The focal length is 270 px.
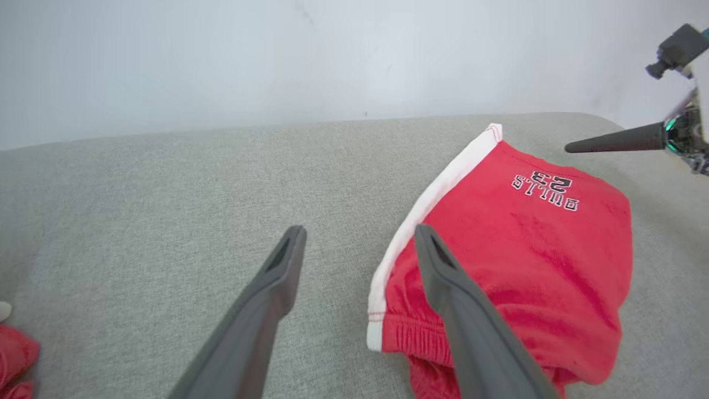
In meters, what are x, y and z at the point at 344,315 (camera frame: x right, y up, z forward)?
(-0.006, -0.078, 0.172)

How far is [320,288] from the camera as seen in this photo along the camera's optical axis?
18.3 centimetres

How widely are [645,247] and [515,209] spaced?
17.1 centimetres

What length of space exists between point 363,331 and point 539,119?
511 millimetres

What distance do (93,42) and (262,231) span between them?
0.41 metres

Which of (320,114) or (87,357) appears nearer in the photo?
(87,357)

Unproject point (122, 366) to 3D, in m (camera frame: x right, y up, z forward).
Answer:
(-0.123, -0.093, 0.138)

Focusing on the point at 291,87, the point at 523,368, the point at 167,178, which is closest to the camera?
the point at 523,368

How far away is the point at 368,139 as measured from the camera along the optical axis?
0.33 metres

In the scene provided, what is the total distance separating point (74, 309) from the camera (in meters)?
0.15

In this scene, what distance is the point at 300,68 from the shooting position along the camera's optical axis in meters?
0.47

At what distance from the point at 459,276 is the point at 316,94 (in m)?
0.49

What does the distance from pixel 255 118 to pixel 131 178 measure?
30.1cm

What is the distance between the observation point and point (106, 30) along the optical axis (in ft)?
1.16

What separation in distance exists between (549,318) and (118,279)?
26.2 centimetres

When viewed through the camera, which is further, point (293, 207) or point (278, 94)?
point (278, 94)

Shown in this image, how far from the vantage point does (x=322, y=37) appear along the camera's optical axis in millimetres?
442

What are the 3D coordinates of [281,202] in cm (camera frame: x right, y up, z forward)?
(-6.1, -0.9, 23.2)

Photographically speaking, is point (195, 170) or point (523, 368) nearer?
point (523, 368)

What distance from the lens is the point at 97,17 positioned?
0.34 metres

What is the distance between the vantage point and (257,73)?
452mm

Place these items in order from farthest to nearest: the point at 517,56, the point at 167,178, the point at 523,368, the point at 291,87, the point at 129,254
the point at 517,56 > the point at 291,87 > the point at 167,178 > the point at 129,254 > the point at 523,368

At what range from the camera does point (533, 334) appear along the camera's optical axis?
145 millimetres
